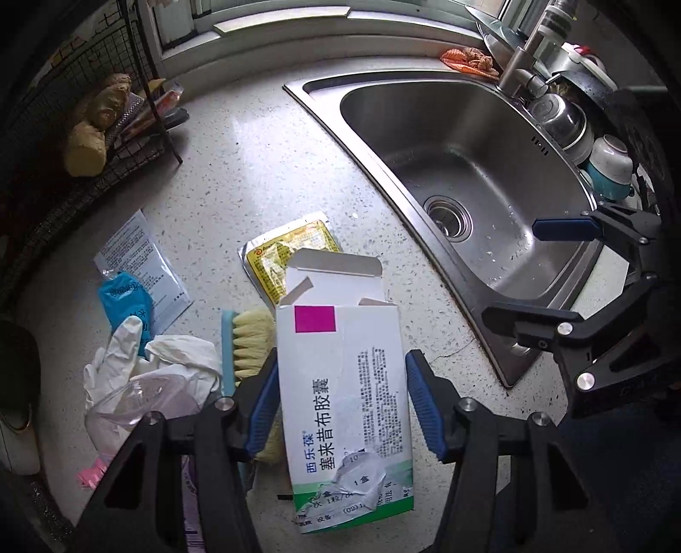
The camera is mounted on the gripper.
How much farther from the camera is pixel (418, 79) than pixel (326, 172)? Tell me briefly.
Subtracting the depth of pixel (326, 172) from that of pixel (418, 79) gives 9.7 centimetres.
Please identify which of pixel (366, 399) and pixel (453, 349) is nearest the camera. Tell me briefly.
Between pixel (366, 399) and pixel (453, 349), the one closer to the camera is pixel (366, 399).
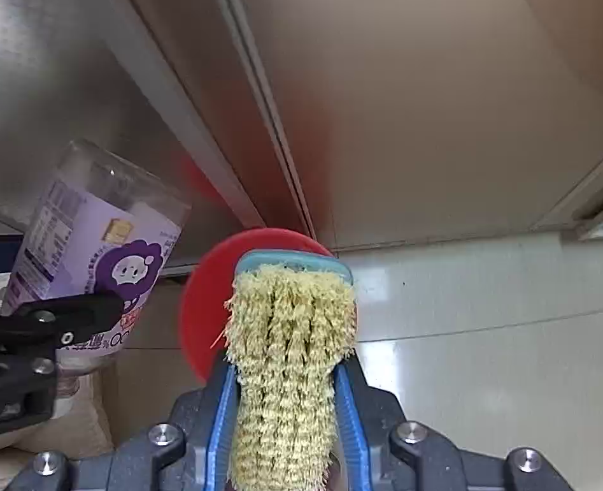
How much farther from the camera is pixel (270, 447) than pixel (160, 480)? Tell me briefly.
Subtracting the depth of pixel (160, 480) from that of pixel (270, 447) gives 3.3 centimetres.
Please identify which of pixel (477, 296) and pixel (206, 77) is nearest the camera. Tell me briefly.
Between pixel (477, 296) and pixel (206, 77), the one closer to the camera is pixel (206, 77).
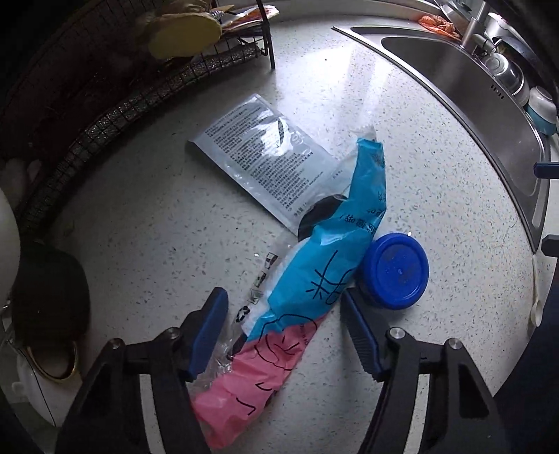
How much farther from the camera is pixel (428, 177) than pixel (416, 317)? Tell me briefly.
Subtracting the depth of pixel (416, 317) from that of pixel (428, 177) gives 2.2 centimetres.
Please identify which of pixel (258, 171) and pixel (120, 139) is nearest the camera. Tell me briefly.
Between pixel (258, 171) and pixel (120, 139), the one closer to the camera is pixel (258, 171).
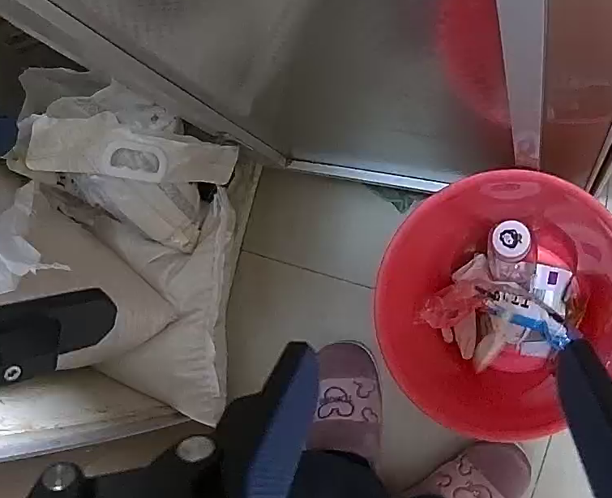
Please identify which of pixel (353, 262) and pixel (144, 64) is nearest the camera. Tell me briefly.
Between pixel (353, 262) and pixel (144, 64), the one closer to the camera is pixel (144, 64).
